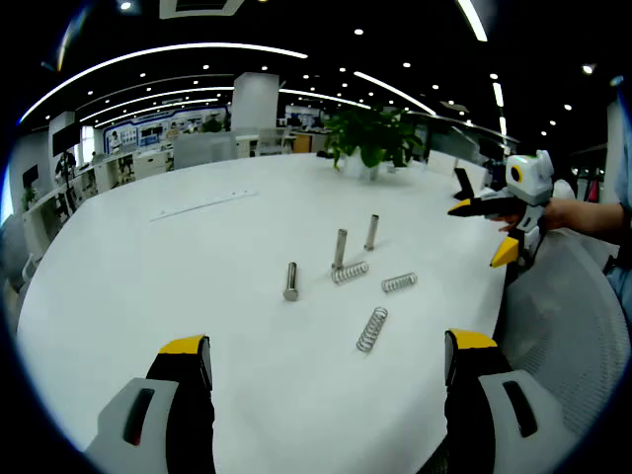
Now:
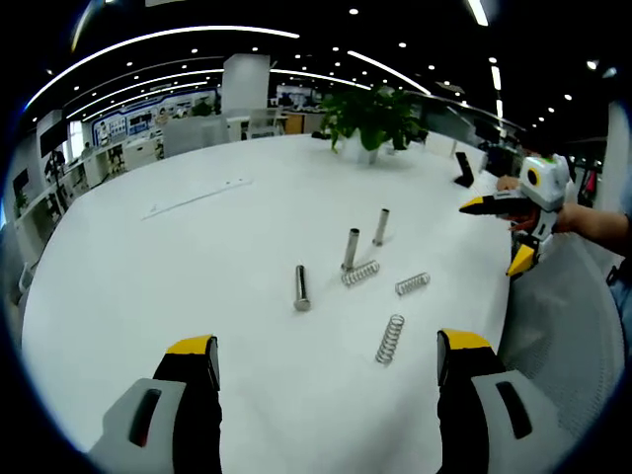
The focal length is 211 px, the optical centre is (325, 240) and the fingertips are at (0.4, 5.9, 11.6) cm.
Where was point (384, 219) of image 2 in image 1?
[374, 224]
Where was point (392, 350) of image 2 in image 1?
[374, 339]
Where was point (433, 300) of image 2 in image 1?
[419, 298]
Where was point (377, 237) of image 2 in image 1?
[368, 242]
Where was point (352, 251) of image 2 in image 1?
[341, 250]
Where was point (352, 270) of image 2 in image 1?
[341, 268]
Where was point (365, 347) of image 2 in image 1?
[348, 335]
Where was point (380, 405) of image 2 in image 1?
[362, 393]
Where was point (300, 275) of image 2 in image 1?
[291, 271]
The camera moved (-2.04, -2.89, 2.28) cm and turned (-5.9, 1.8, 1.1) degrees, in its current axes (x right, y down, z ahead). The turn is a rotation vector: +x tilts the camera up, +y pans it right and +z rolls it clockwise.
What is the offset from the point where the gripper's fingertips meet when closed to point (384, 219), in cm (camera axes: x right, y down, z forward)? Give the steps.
Same point in image 1: (374, 224)
Lens distortion: small
Without the rotation = (374, 224) rotated by (5.9, -1.8, -1.1) degrees = (367, 201)
Shift in y = 201 - 219 = -18 px
Pixels from centre = 201 - 240 = -39 px
Depth = (focal length * move down - pixels from centre * move ahead) / shift = (211 * (-2.89) - (-39) * 2.28) / (-18) = (-609.79 - (-88.92)) / (-18) = -520.87 / (-18) = 28.9 cm
Right of the camera ~ 8.4 cm
Down from the camera ~ -3.0 cm
Offset = (right, down, depth) - fingertips = (8.4, -3.0, 28.9) - (0.4, 5.9, 11.6) = (8.0, -8.9, 17.3) cm
Between the fingers? no
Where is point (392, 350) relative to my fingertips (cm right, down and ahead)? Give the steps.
Same point in image 1: (374, 339)
Lens distortion: too large to triangulate
Estimated depth ~ 18.1 cm
Right of the camera ~ 6.7 cm
Down from the camera ~ 10.8 cm
Offset = (right, down, depth) - fingertips = (6.7, 10.8, 18.1) - (0.4, 5.9, 11.6) = (6.3, 4.9, 6.5) cm
Between the fingers? no
